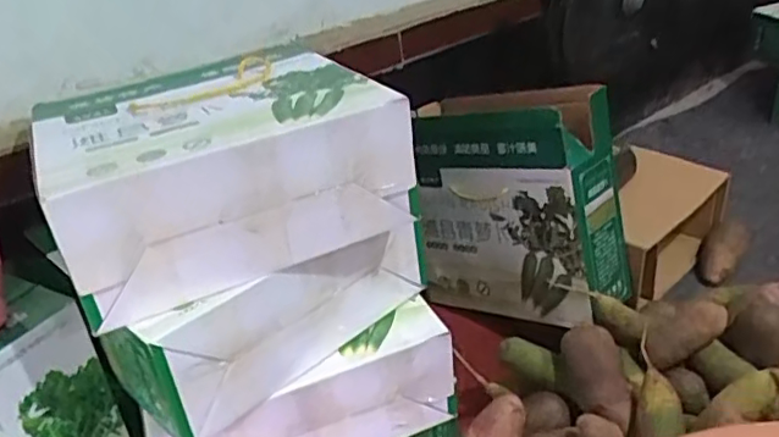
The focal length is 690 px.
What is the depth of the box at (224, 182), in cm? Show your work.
Opposite edges: (49, 226), (410, 105)
Physical size ≈ 43.2 cm
Size in pixels = √((410 - 49)² + (226 - 105)²) = 381 px
Depth = focal length · physical size / size in pixels = 690 · 43.2 / 381 = 78.2 cm
